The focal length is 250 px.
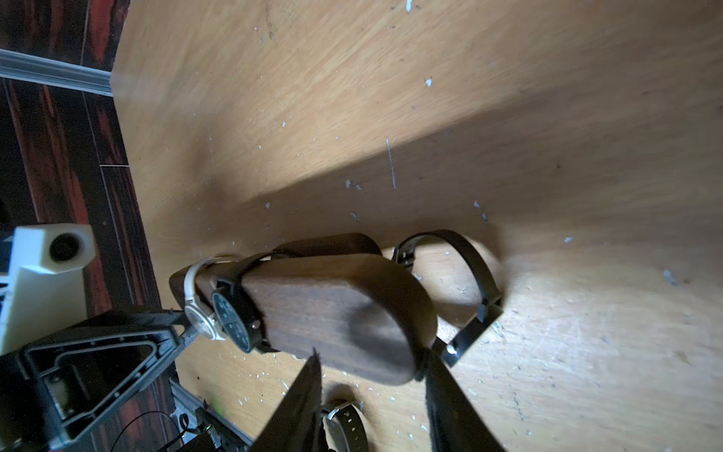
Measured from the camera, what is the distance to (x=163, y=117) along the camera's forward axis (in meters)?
0.42

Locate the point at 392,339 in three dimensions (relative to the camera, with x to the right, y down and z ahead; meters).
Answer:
(0.009, 0.035, 0.083)

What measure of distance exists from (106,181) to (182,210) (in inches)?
15.22

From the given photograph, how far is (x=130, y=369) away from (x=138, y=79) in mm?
524

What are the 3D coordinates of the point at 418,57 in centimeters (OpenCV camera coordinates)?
(3.1, -9.1, 14.8)

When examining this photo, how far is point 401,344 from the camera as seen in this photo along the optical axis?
8.2 centimetres

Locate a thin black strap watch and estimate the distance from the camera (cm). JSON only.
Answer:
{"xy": [481, 282], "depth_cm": 12.2}

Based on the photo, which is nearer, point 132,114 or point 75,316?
point 75,316

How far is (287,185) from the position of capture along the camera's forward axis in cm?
24.3

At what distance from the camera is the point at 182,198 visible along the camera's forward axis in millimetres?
418

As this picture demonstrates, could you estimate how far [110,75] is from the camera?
63.1 cm

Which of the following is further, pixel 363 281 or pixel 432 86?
pixel 432 86

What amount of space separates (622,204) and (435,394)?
10.8cm

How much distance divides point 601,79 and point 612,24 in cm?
1.9

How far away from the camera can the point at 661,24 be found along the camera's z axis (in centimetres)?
9.3

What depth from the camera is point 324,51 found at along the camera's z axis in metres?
0.19

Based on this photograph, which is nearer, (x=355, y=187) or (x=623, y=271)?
(x=623, y=271)

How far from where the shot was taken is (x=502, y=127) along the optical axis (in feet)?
0.42
